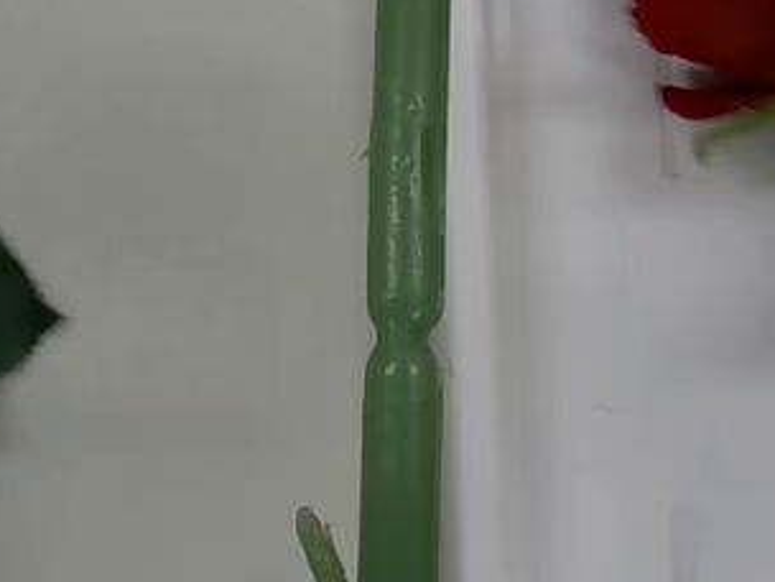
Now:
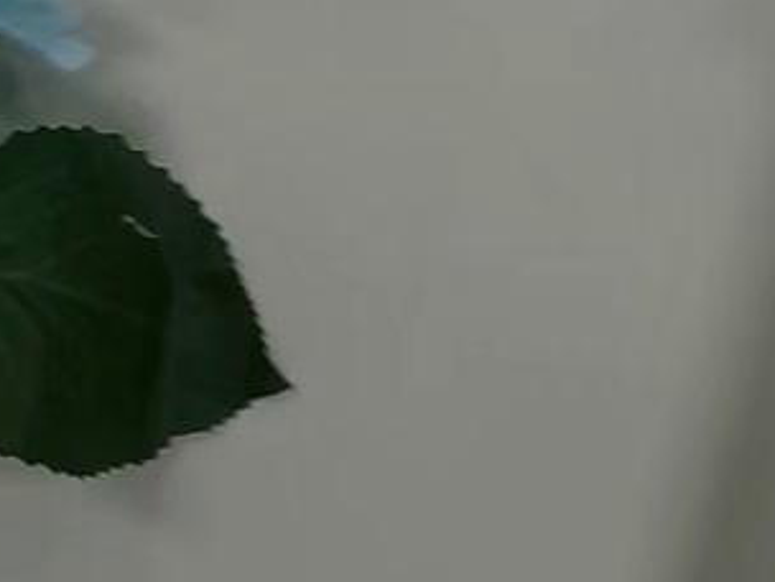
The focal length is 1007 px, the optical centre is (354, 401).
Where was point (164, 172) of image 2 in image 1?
out of view
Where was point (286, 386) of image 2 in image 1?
[61, 317]
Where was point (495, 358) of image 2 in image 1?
[204, 250]
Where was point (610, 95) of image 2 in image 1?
[225, 29]
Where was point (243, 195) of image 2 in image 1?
out of view
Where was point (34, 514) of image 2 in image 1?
out of view
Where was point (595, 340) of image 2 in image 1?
[271, 214]
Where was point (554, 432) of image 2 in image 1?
[264, 293]
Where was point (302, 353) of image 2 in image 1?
[66, 290]
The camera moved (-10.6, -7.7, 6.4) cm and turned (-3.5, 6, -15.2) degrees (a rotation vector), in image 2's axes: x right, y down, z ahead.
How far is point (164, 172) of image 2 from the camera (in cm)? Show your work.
In image 1: out of view, so can't triangulate
Depth by eye ≈ 26.9 cm
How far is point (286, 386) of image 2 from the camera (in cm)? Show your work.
In image 1: (61, 317)
Lens distortion: small
With the camera's turn undone = (61, 317) rotated by (3.5, -6, 15.2) degrees = (-17, 159)
Disparity in x = -17 - 286 = -303 px
Pixels from centre = -17 - 354 = -371 px
Depth = (focal length × move right - pixels from centre × move ahead) / disparity = (1007 × (-10.6) - (-371) × 6.4) / (-303) = (-10674.2 - (-2374.4)) / (-303) = -8299.8 / (-303) = 27.4 cm
